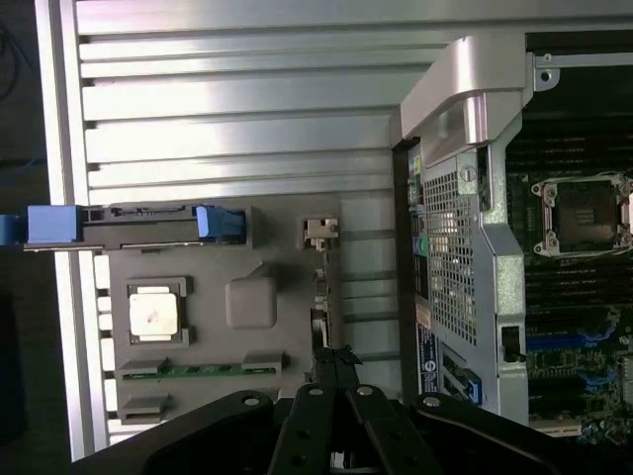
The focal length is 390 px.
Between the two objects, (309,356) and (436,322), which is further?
(309,356)

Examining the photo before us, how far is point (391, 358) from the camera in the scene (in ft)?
1.250

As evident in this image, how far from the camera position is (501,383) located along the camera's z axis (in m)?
0.212

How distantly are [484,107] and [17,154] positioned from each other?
4.761ft

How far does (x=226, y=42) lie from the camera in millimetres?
369

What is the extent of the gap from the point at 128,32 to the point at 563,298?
0.483 m

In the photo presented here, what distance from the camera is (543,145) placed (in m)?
0.358

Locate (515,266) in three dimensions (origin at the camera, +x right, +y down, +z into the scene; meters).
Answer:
(0.108, 0.013, 0.210)

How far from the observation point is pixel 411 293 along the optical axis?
362mm

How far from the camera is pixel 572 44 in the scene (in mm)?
207

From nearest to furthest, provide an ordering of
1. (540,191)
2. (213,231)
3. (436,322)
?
1. (213,231)
2. (436,322)
3. (540,191)

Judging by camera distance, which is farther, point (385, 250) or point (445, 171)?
point (385, 250)

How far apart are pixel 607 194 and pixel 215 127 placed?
376mm

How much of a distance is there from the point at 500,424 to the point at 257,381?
305 mm

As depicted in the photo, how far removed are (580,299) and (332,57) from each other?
328mm

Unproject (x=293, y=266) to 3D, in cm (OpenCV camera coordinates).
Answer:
(-2.1, 2.3, 37.2)

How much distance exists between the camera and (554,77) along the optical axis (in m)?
0.211

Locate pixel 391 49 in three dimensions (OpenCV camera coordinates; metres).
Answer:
(0.073, -0.184, 0.372)

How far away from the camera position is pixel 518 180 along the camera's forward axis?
14.17 inches

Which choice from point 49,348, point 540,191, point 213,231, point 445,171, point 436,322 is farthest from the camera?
point 49,348

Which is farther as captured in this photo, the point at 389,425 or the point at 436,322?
the point at 436,322

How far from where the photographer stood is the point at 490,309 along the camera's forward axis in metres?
0.216

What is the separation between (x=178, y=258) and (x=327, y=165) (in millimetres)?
166
